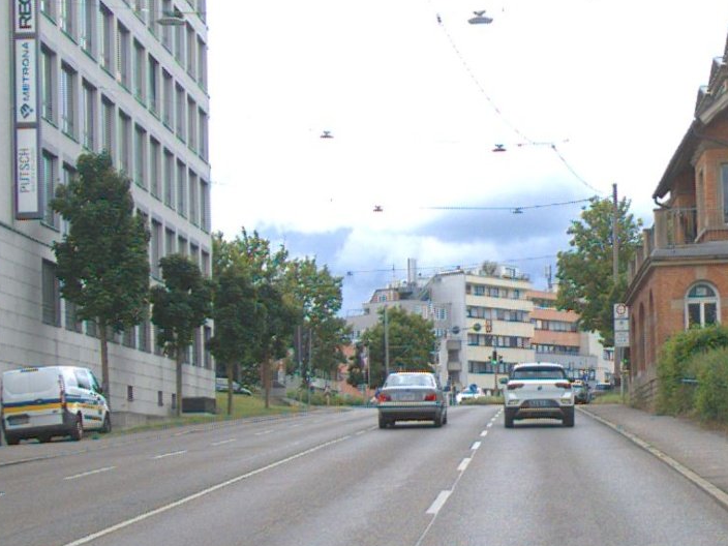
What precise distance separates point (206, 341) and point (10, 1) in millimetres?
25650

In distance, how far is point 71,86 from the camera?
6201cm

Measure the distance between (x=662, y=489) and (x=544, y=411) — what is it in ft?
68.6

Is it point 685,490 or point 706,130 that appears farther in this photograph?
point 706,130

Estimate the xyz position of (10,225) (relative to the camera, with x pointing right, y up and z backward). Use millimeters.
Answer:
(-10811, 1353, -53423)

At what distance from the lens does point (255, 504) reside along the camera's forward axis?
18.8 metres

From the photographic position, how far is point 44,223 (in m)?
56.9

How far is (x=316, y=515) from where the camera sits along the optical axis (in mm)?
17251

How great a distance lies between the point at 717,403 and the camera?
115ft

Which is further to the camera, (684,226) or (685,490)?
(684,226)

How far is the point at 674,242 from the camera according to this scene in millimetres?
61770

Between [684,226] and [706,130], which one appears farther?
[684,226]

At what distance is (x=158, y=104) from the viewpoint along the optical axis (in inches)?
2975

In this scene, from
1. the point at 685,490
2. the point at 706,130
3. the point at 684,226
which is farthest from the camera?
the point at 684,226

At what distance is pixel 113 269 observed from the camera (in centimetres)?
5562

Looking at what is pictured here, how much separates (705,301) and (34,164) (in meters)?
21.1

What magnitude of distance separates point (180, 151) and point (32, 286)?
25.0 metres

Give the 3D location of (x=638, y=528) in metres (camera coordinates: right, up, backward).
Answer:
(2.52, -2.24, -15.16)

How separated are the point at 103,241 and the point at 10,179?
3.39 m

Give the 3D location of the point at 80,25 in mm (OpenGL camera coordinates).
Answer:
(-10133, 8499, -62502)

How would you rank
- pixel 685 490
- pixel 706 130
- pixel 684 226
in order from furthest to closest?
pixel 684 226 → pixel 706 130 → pixel 685 490

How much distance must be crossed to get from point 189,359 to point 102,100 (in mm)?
17786

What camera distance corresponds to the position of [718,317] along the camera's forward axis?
163 ft
